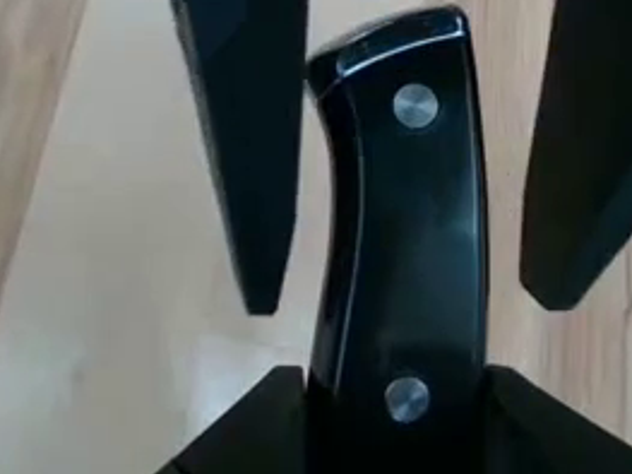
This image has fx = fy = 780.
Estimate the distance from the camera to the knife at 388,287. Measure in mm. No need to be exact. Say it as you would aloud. Ninety-three millimetres.
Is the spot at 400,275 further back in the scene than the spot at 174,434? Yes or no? No.
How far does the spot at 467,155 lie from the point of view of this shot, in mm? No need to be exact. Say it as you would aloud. Ninety-seven millimetres.
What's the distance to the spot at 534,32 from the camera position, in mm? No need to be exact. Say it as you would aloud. Two hundred thirty-six millimetres.
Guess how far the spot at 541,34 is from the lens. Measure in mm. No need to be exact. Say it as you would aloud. Two hundred thirty-seven millimetres.
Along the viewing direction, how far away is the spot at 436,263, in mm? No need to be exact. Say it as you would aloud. Ninety-four millimetres.
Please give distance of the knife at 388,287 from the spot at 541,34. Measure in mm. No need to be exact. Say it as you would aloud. One hundred sixty-nine millimetres.
